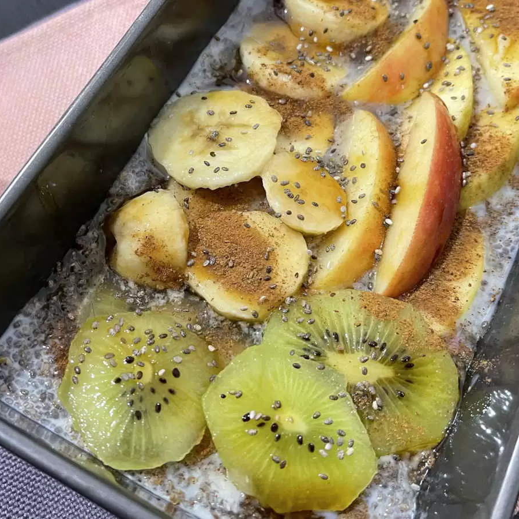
The real-world distance between the kiwi slice at pixel (376, 362) and the apple slice with red skin at pixel (421, 198) is approximately 5.0 centimeters.
In this image, the depth of the kiwi slice at pixel (376, 362) is roughly 24.0 centimeters.
Out of pixel (466, 410) and pixel (260, 37), the one further from the camera is pixel (260, 37).
Of pixel (431, 90) and pixel (14, 401), the one nearer the lens is pixel (14, 401).
